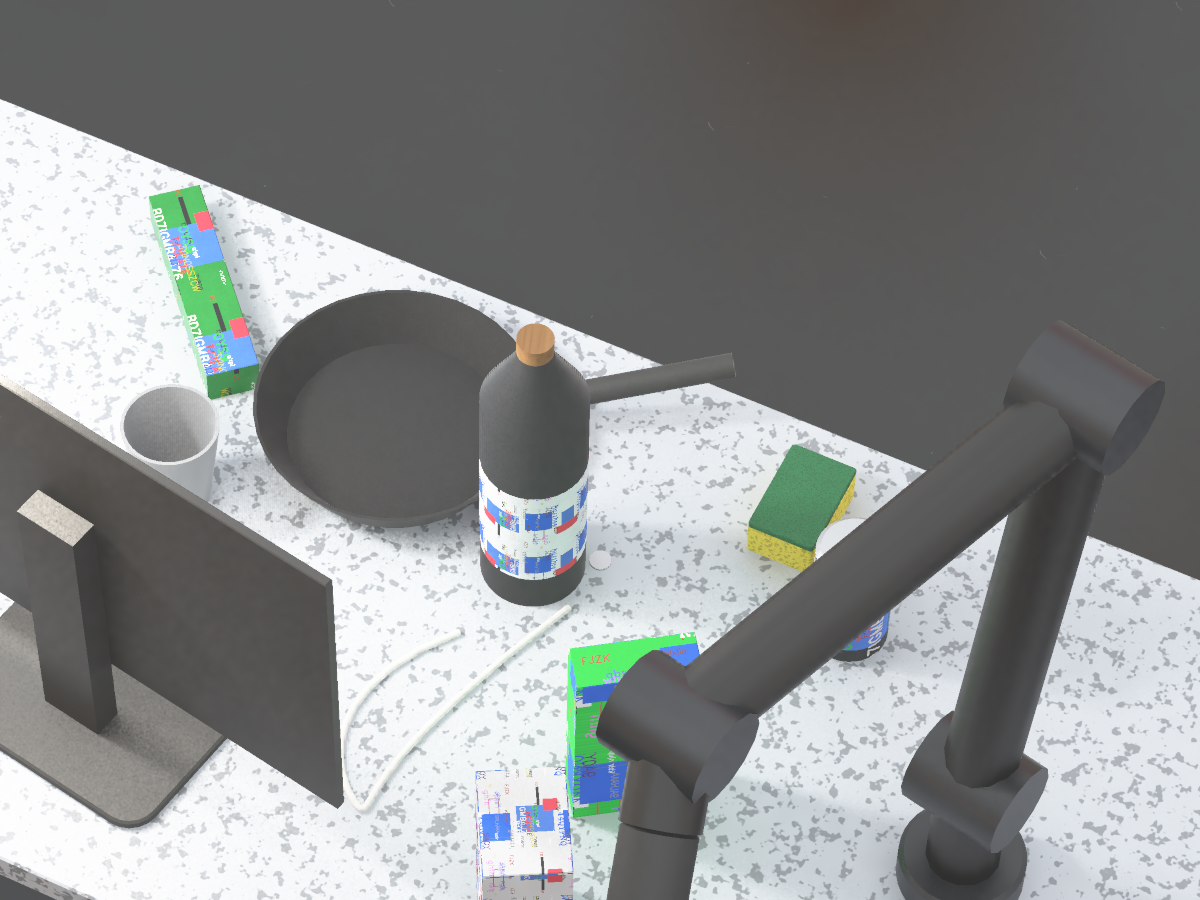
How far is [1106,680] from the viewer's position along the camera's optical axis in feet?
12.383

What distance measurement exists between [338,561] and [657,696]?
703mm

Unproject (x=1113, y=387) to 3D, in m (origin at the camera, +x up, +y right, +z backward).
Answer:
(0.043, 0.356, -3.192)

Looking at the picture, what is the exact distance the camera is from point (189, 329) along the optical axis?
154.91 inches

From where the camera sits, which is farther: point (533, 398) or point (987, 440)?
point (533, 398)

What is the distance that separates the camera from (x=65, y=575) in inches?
139.34

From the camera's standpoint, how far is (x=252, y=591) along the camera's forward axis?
3.421 m

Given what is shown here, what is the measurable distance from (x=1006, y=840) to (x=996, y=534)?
1.259 ft

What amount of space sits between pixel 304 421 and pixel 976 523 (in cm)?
87.3

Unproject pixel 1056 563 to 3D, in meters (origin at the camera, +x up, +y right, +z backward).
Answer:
(-0.082, 0.329, -3.318)

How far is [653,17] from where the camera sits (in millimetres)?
4980

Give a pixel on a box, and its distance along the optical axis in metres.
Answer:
(204, 292), 3.942 metres

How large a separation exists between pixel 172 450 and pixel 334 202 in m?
0.997

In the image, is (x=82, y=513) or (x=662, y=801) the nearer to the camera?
(x=662, y=801)

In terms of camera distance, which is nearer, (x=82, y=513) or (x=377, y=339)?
(x=82, y=513)

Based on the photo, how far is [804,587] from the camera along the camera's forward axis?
125.88 inches

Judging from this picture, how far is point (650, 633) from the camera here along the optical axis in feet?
12.443

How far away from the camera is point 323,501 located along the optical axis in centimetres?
384.2
